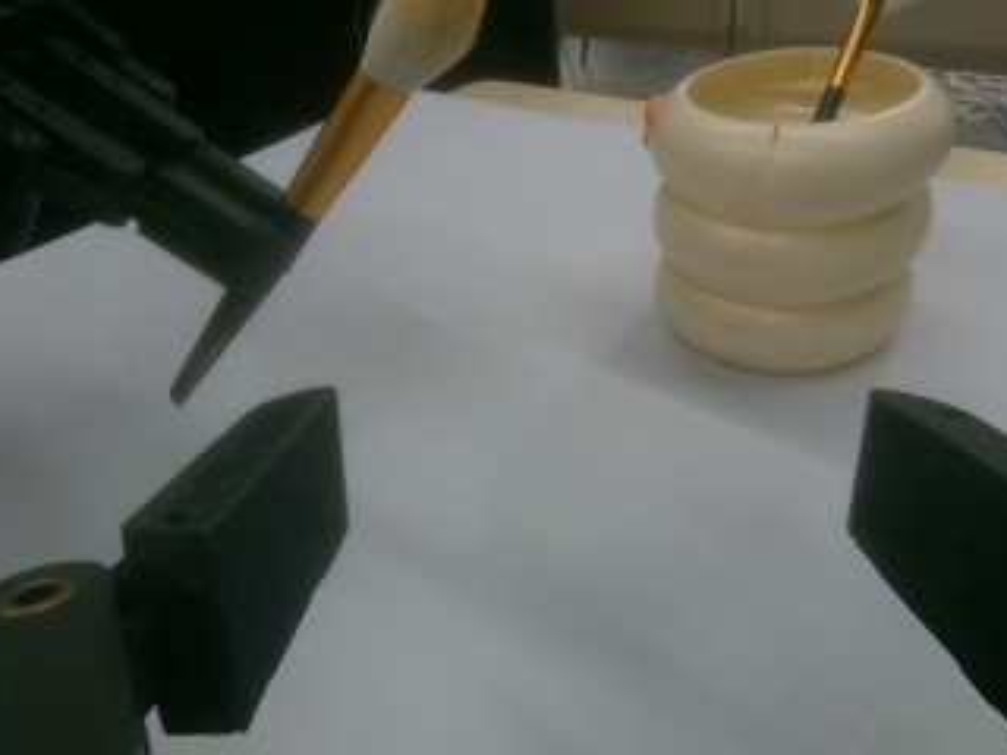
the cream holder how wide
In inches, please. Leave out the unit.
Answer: 3.8
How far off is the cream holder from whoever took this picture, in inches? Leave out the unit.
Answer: 8.7
